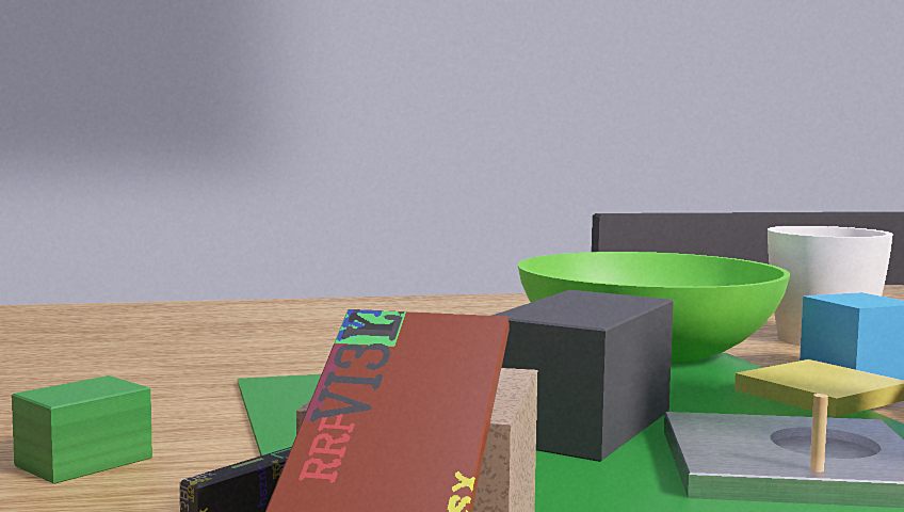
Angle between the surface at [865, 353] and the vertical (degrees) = 0
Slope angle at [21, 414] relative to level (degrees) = 90
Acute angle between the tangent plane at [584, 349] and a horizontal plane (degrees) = 90
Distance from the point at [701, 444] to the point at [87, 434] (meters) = 0.22
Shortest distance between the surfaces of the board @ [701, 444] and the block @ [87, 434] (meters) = 0.19
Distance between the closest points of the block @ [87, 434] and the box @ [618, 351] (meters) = 0.13
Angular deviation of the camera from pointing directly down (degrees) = 83
